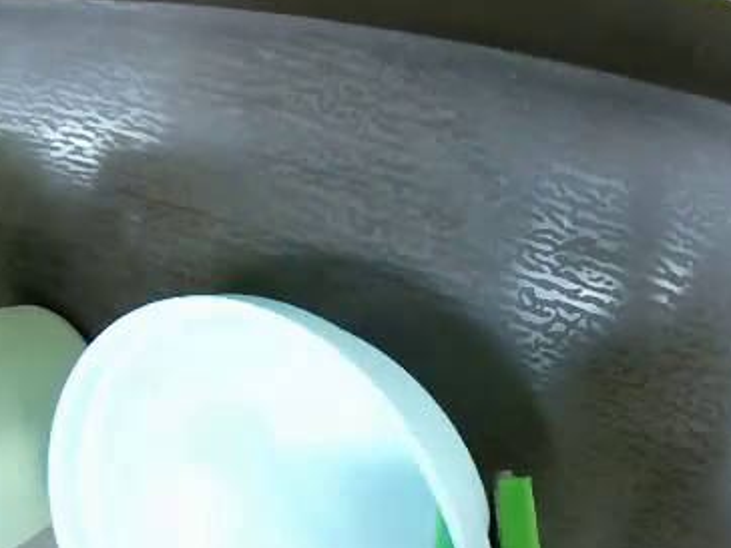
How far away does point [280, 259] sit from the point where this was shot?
0.188 m.

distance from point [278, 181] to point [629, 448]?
0.109 m.

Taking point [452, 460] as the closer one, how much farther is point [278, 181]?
0.058 m.

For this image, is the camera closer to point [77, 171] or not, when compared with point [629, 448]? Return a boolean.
False

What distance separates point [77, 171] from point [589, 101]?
0.148 m.

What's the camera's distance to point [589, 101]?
0.156 m.

